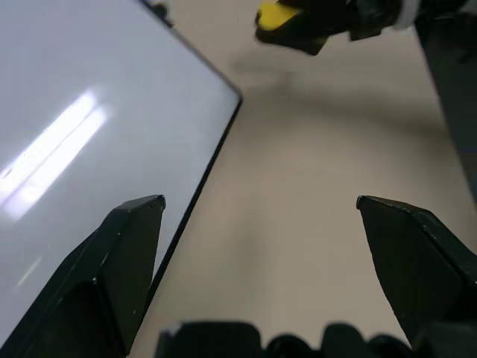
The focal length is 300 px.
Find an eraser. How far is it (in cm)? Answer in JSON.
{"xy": [276, 14], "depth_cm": 23.8}
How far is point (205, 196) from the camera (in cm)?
22.6
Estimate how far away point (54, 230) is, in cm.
15.2
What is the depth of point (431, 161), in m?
0.26
